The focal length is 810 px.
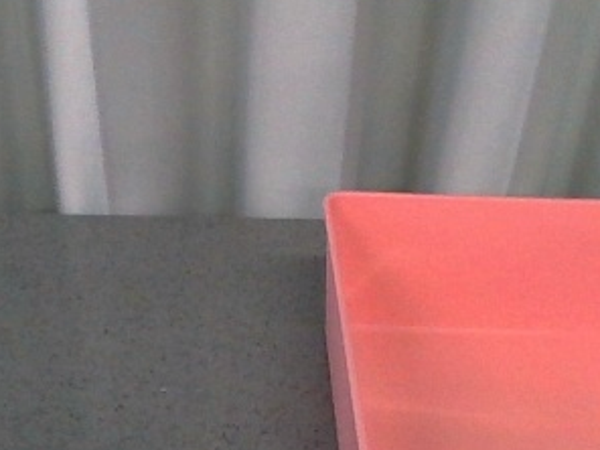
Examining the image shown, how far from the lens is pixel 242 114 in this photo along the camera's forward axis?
676mm

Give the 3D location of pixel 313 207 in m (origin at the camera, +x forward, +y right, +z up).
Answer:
(0.701, 0.010, 0.015)

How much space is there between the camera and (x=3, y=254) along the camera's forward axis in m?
0.623

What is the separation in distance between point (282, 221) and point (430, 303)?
0.181 metres

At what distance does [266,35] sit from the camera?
2.049 feet

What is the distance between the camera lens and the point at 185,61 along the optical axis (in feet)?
2.127

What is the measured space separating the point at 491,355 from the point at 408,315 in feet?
0.194

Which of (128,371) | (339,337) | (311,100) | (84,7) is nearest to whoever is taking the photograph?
(339,337)

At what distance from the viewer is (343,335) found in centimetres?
39.4

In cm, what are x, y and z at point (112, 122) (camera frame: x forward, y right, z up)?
(63.9, -15.2, 8.3)

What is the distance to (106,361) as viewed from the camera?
0.522 meters

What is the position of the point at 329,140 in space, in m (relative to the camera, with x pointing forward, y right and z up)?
(0.665, 0.023, 0.069)

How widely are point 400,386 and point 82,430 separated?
0.197 m

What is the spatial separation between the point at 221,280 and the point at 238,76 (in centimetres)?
17.4

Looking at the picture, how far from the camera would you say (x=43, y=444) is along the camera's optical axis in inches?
17.96

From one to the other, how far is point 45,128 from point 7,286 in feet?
0.504

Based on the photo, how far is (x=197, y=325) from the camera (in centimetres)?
56.1

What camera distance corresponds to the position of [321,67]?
2.067 feet

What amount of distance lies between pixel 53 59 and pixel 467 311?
1.194 feet

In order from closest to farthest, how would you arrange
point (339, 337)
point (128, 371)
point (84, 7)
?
point (339, 337) < point (128, 371) < point (84, 7)

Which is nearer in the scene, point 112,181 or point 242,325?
point 242,325

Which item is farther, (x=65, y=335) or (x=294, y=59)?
(x=294, y=59)
